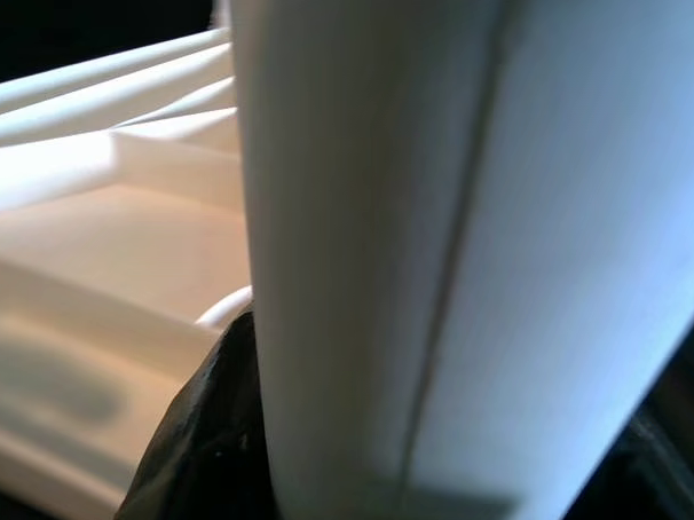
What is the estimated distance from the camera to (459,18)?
37mm

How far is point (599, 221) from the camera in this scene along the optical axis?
4.3 centimetres

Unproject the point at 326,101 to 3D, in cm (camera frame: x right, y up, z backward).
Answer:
(-0.2, 1.5, -4.3)

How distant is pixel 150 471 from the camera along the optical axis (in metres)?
0.06

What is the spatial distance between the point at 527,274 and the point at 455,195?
0.01 metres

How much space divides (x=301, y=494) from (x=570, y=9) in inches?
2.31

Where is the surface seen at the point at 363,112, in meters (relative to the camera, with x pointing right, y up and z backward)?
(0.001, 0.013, -0.042)

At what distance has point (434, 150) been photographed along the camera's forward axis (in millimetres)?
41

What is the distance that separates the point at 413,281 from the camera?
0.05 m

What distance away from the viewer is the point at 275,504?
62 mm

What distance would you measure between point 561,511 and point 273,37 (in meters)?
0.07

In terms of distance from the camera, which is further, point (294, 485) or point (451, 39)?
point (294, 485)

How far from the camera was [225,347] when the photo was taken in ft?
0.23

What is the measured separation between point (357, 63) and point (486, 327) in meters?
0.03

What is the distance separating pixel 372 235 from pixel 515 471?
3.3 cm

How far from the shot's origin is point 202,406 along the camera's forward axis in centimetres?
6.1

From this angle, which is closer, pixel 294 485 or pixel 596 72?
pixel 596 72

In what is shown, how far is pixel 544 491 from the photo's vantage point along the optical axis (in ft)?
0.18

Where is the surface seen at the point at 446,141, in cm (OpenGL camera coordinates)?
(0.9, 1.0, -4.0)
